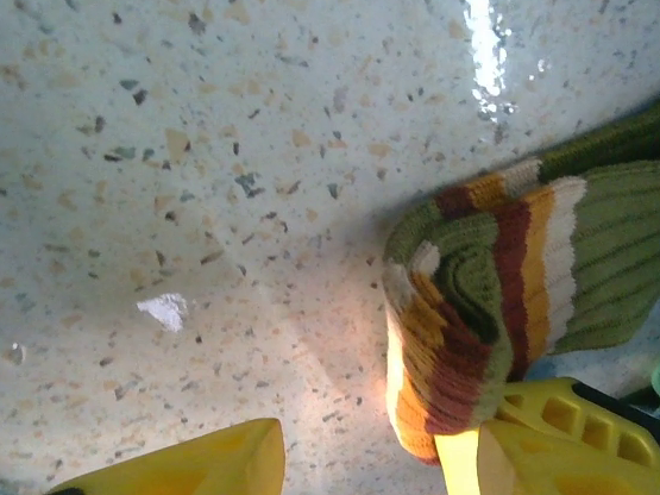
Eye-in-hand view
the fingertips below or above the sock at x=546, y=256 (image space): below
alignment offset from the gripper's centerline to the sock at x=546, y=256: 4.5 centimeters right, then 2.0 centimeters up
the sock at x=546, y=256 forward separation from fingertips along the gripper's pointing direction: 4.7 centimeters
